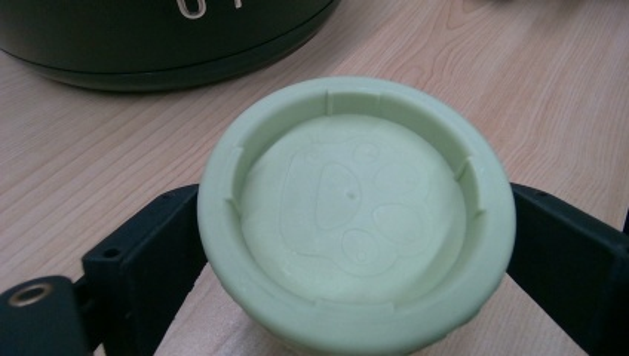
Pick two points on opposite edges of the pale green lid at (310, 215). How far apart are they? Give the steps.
True size: about 7.3 cm
Edges: (199, 215), (514, 215)
Size in pixels = 514 - 199 = 315 px
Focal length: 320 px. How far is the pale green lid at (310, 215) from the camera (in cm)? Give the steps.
Depth = focal length * true size / size in pixels = 320 * 7.3 / 315 = 7.4 cm
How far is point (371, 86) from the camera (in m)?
0.094
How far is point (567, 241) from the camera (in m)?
0.069
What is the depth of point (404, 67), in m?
0.218
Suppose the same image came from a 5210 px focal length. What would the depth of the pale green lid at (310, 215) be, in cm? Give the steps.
Depth = focal length * true size / size in pixels = 5210 * 7.3 / 315 = 120.7 cm
